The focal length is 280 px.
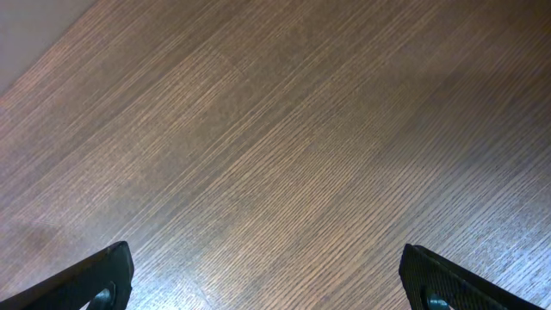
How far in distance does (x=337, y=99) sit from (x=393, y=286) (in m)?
0.17

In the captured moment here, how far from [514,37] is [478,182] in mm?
140

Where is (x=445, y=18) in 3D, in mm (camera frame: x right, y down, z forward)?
(164, -129, 263)

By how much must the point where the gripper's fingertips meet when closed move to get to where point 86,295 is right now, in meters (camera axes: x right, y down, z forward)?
(-0.048, 0.002, -0.024)

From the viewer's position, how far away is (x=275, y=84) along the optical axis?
0.27 m

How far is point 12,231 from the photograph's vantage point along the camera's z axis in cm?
27.7

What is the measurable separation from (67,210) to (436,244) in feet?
1.13

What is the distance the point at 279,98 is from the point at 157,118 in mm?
124

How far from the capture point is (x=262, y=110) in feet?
0.88

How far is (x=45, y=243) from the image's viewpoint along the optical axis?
0.27 m

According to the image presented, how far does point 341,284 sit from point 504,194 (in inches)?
6.20

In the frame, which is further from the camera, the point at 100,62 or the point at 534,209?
the point at 100,62

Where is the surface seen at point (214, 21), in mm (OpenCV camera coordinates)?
(-61, -139, 290)

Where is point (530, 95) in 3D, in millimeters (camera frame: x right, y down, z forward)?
(227, -52, 243)

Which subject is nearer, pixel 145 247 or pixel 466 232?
pixel 466 232

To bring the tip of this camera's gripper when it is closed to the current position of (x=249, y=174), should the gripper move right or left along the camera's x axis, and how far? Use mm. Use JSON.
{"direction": "left", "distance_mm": 22}

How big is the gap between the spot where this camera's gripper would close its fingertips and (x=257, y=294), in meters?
0.17

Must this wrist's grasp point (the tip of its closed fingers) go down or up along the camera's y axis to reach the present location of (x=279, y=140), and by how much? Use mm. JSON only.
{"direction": "up", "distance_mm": 47}

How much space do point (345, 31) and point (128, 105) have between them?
0.23 metres

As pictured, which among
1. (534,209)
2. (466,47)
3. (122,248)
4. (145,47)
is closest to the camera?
(122,248)

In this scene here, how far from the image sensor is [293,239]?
24.6 cm

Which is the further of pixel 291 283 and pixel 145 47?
pixel 145 47

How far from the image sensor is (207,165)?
0.27 metres

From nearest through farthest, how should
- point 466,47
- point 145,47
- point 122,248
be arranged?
point 122,248 < point 466,47 < point 145,47

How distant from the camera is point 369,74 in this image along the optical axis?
26.2 centimetres

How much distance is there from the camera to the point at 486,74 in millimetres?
250

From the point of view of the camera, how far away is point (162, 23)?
0.30 meters
